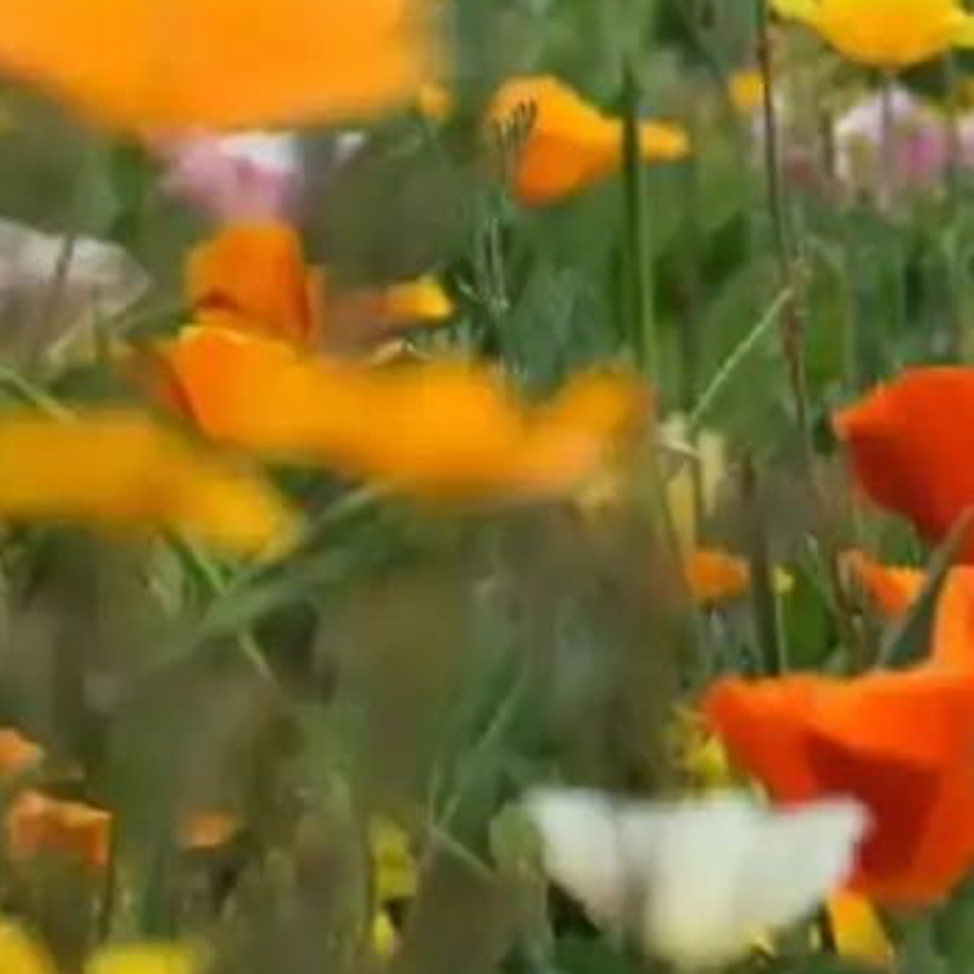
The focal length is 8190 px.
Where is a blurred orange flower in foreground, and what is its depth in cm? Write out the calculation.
Location: (400, 420)
Edges: (166, 378), (623, 447)
Size in pixels = sqrt((623 - 166)^2 + (447 - 378)^2) = 462 px
Physical size: about 5.3 cm
Depth = focal length * physical size / size in pixels = 8190 * 5.3 / 462 = 94.0 cm
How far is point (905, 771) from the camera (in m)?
1.03
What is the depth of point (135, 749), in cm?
101.8
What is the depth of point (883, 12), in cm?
143.0
